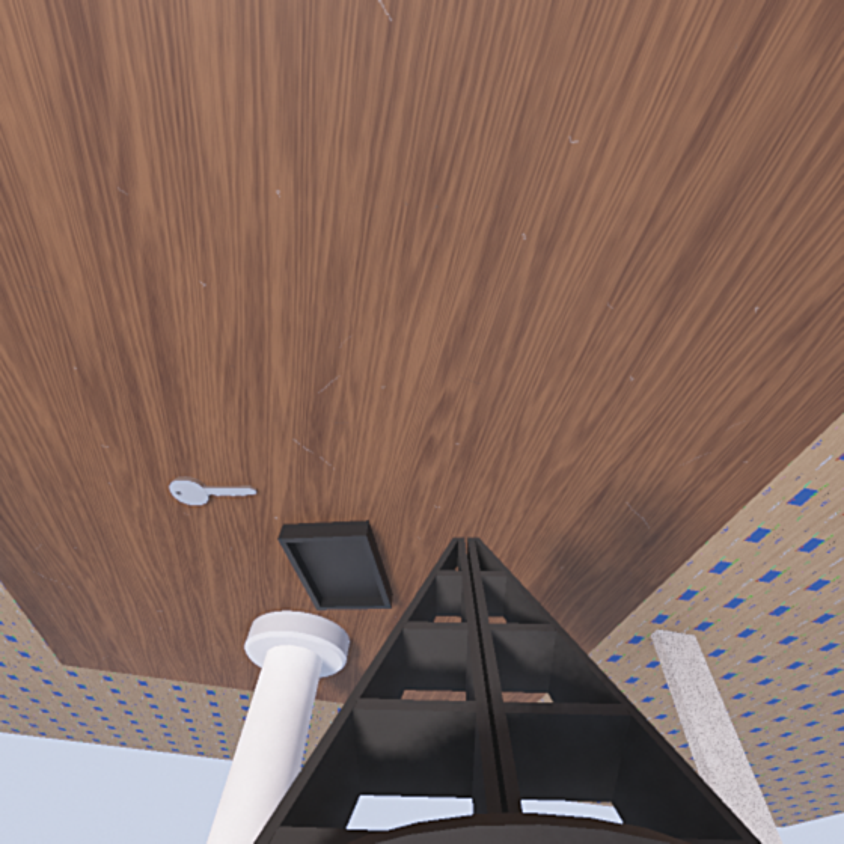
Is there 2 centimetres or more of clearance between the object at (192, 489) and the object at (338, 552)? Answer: yes
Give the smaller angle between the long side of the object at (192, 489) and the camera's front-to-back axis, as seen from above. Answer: 74 deg
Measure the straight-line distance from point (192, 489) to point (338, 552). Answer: 10 centimetres
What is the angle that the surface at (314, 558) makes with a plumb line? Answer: 90 deg
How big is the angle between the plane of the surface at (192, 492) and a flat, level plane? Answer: 1 deg
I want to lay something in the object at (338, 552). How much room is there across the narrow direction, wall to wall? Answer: 5 centimetres
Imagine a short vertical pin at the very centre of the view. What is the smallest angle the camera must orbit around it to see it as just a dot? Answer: 39 deg
